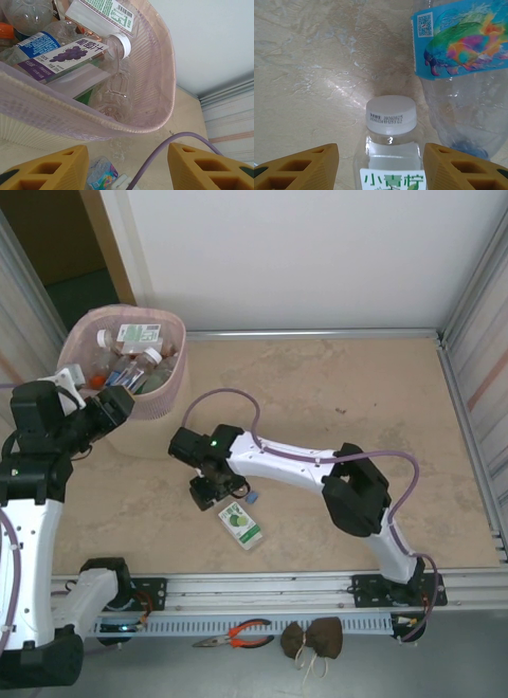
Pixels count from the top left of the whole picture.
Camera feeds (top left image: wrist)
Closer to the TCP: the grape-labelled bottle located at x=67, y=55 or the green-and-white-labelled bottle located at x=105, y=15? The jaws are nearer to one of the grape-labelled bottle located at x=67, y=55 and the green-and-white-labelled bottle located at x=105, y=15, namely the grape-labelled bottle.
